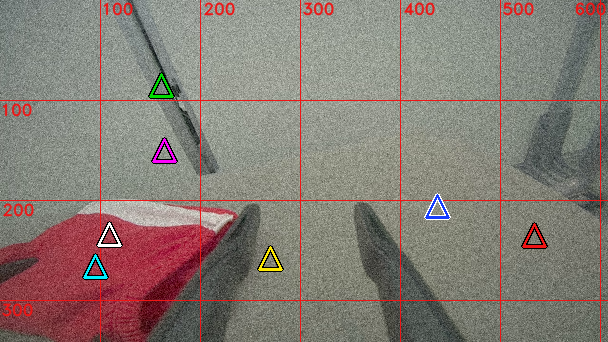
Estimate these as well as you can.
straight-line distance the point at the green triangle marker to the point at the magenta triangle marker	6.9 in
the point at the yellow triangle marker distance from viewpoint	7.8 in
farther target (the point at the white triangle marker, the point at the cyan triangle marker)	the point at the white triangle marker
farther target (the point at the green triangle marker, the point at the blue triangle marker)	the point at the green triangle marker
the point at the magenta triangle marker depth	25.3 in
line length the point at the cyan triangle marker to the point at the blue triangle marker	12.4 in
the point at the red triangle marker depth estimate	6.8 in
